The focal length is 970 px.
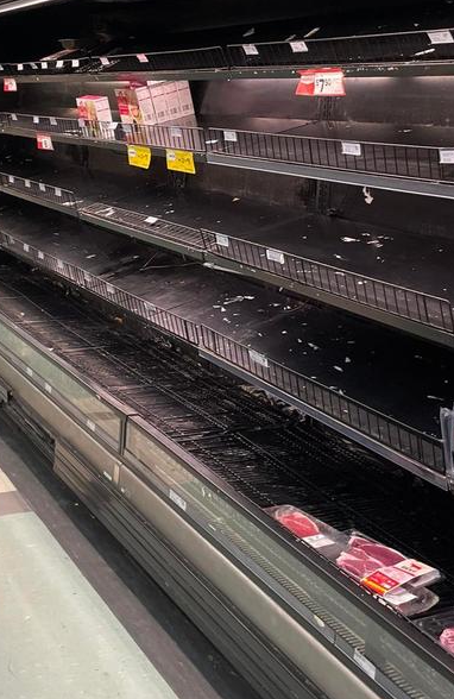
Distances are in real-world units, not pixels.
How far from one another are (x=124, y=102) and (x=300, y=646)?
2.44 m

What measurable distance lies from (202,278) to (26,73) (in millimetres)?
1813

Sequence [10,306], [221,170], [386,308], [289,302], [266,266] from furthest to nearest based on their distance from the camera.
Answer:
[10,306], [221,170], [289,302], [266,266], [386,308]

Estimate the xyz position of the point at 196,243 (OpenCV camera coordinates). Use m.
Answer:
(-0.11, -0.37, 3.38)

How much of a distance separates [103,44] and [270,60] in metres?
1.94

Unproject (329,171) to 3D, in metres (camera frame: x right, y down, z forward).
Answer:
(0.29, -0.49, 2.66)

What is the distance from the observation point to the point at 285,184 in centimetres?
380

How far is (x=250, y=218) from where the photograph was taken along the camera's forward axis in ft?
12.2

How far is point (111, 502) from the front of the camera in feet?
11.1

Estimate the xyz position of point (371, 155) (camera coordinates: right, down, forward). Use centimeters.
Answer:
(43, -58, 288)

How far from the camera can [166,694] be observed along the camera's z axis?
8.65 feet

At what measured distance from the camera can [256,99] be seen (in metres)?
3.88

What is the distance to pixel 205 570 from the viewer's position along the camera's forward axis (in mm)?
2766

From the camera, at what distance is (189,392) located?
3863mm

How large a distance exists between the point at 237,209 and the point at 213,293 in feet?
1.14

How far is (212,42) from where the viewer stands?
13.2ft

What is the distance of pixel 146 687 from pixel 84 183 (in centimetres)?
324

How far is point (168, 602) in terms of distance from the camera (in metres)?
3.08

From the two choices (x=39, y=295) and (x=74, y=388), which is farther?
(x=39, y=295)

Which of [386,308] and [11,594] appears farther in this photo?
[11,594]

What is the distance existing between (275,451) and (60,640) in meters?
0.91

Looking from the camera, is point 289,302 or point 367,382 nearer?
point 367,382

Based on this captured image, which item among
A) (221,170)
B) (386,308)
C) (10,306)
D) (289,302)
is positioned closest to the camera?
(386,308)
